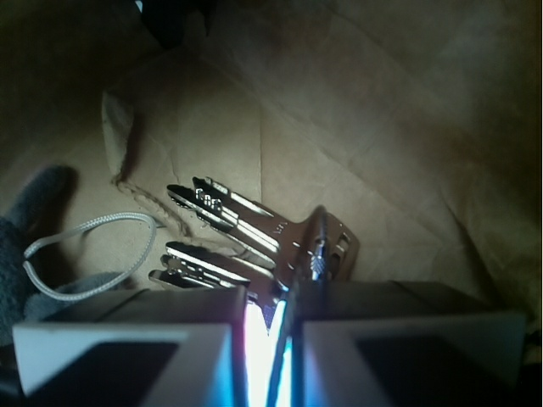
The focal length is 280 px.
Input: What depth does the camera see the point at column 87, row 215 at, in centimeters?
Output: Maybe 9.2 centimeters.
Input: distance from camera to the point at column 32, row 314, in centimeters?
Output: Around 6.8 centimeters.
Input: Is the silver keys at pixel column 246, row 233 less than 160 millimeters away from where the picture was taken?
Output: yes
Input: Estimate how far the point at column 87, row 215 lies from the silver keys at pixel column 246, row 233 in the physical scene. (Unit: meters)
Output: Approximately 0.055 meters.
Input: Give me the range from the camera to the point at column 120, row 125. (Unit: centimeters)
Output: 8.2 centimeters from the camera.
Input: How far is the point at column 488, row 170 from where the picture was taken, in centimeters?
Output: It's roughly 6.8 centimeters from the lens.
